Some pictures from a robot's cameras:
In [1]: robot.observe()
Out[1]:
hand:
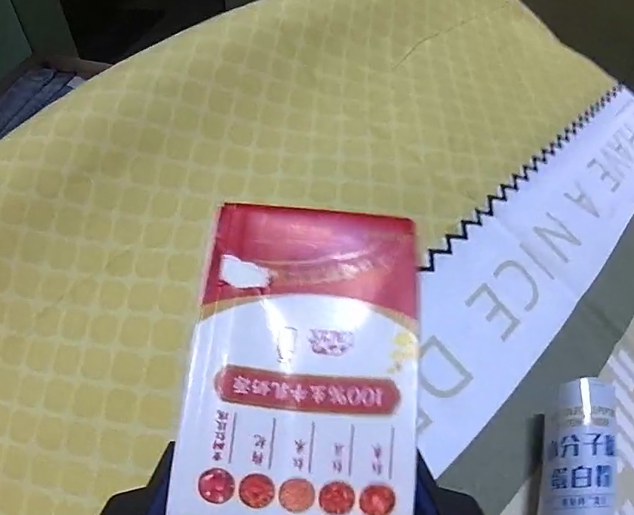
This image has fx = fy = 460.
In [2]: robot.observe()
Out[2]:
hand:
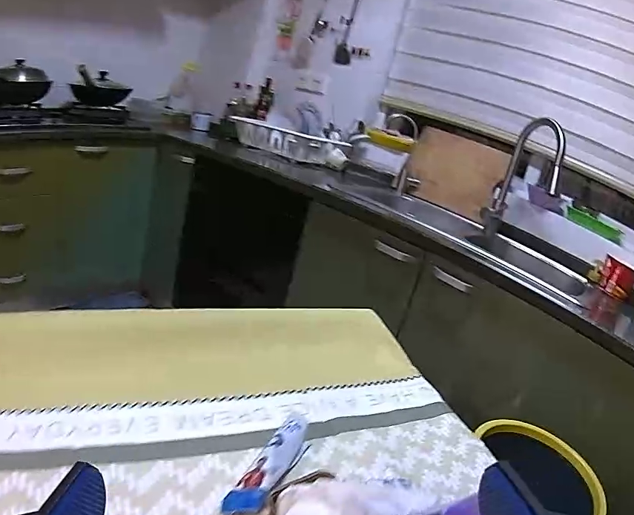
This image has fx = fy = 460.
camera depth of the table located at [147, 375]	17.2 inches
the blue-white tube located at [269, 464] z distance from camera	13.1 inches
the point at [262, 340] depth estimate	21.7 inches
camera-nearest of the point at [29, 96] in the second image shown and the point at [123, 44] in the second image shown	the point at [29, 96] in the second image shown
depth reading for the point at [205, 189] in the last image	66.8 inches
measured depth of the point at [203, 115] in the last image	89.0 inches
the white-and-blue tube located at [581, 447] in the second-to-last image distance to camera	4.0 inches
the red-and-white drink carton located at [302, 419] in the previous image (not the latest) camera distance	3.6 inches
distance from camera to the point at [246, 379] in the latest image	19.1 inches
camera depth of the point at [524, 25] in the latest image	58.0 inches
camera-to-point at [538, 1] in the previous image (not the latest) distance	24.4 inches
